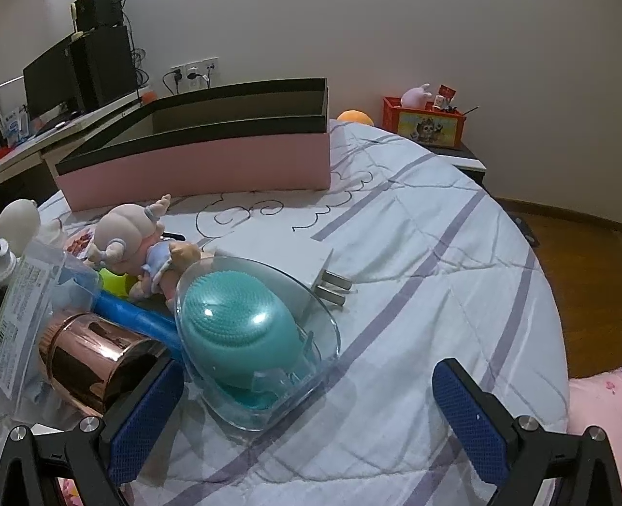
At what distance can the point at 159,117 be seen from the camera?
0.396 meters

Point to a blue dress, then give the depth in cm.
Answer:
(156,258), 13.6 cm

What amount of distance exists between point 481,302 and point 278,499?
135 millimetres

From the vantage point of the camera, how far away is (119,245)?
5.13 inches

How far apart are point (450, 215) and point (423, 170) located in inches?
2.86

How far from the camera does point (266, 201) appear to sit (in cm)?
22.3

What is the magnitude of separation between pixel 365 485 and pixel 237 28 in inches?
57.34

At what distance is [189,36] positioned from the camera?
39.82 inches

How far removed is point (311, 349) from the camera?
0.372 feet

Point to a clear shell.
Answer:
(244, 332)

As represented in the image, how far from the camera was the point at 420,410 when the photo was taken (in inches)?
3.94

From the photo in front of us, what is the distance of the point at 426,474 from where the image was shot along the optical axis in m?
0.080

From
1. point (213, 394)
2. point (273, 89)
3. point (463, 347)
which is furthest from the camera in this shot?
point (273, 89)

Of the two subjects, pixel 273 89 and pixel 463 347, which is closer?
pixel 463 347

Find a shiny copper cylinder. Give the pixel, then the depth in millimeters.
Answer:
[90,361], 83 millimeters

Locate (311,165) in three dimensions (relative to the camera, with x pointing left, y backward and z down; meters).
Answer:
(0.000, -0.220, -0.066)

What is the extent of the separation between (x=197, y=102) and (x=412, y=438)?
47.1cm

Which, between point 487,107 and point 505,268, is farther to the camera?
point 487,107

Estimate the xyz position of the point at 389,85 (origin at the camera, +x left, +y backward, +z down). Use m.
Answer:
(-0.354, -1.160, -0.761)

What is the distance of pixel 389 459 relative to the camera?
8.6cm
